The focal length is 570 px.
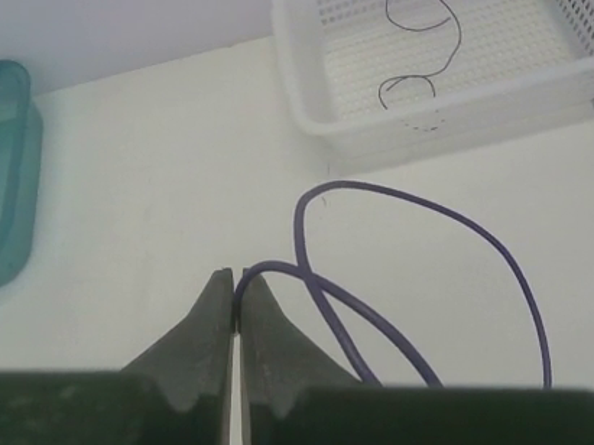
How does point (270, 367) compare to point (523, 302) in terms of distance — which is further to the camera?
point (523, 302)

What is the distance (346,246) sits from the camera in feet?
2.035

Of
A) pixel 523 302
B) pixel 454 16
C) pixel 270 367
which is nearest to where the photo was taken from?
pixel 270 367

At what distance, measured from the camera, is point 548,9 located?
741 mm

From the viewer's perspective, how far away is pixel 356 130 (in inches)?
23.36

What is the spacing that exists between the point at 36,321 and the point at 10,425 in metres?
0.690

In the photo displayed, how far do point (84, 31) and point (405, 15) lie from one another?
444 mm

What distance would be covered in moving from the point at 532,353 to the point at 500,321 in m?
0.038

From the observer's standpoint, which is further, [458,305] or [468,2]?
[468,2]

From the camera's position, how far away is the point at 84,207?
0.722 metres

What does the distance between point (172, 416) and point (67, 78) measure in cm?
89.9

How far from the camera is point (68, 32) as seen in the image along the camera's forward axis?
30.00 inches

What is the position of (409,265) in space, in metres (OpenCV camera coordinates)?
(0.115, 0.042, 0.595)

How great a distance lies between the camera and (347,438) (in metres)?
0.032

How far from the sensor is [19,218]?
0.655 meters

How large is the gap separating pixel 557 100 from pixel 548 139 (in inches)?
1.69

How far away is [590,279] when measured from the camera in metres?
0.555

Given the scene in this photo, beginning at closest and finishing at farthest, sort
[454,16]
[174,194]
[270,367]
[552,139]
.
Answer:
[270,367] → [552,139] → [174,194] → [454,16]

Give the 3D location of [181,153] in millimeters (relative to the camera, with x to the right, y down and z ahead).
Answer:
(-153, -93, 736)

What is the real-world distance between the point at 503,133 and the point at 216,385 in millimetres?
640

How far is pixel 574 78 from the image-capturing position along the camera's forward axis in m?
0.593

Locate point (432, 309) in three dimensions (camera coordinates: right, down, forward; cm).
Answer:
(13.1, 8.4, 56.6)

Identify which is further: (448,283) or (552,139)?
(552,139)
